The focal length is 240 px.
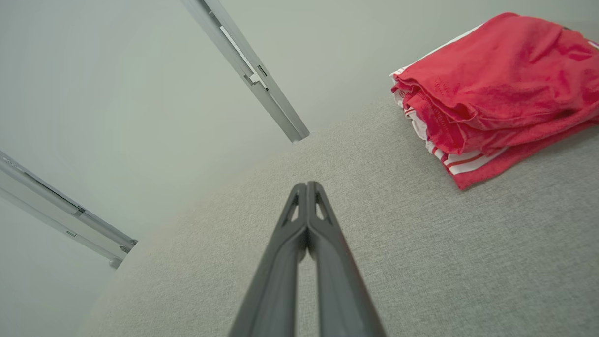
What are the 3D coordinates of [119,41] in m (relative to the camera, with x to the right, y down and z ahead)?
(-0.513, -0.363, 0.669)

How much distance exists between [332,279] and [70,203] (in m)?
1.442

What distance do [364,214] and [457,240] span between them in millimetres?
90

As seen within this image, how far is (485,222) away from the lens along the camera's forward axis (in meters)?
0.189

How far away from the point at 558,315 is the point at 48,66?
1.169m

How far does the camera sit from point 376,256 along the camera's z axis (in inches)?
8.71

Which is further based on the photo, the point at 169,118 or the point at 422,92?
the point at 169,118

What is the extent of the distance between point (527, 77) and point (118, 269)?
0.842m

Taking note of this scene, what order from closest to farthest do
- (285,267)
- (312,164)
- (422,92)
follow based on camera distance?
(285,267) < (422,92) < (312,164)

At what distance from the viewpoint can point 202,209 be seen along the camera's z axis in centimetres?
52.8

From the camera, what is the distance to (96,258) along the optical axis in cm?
103.5

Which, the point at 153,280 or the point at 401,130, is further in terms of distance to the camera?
the point at 153,280

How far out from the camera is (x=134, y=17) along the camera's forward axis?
63.4 cm

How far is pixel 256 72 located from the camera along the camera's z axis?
2.333 ft

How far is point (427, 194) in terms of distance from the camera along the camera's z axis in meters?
0.235

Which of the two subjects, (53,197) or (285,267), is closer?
(285,267)

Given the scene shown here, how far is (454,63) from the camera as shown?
0.224 metres

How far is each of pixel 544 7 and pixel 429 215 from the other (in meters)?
0.782

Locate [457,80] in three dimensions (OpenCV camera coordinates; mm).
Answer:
(139, -78, 210)

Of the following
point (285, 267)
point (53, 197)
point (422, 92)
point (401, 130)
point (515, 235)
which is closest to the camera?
point (285, 267)

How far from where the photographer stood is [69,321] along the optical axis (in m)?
0.860

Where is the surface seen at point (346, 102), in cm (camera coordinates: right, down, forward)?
(14.8, -20.7, 75.4)

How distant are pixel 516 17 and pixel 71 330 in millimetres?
1470
